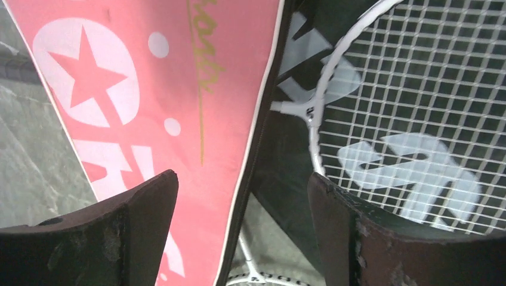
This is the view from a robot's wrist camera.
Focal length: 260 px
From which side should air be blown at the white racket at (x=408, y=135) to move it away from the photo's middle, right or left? left
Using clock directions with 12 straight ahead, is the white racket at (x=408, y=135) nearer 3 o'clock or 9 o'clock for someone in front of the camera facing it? 9 o'clock
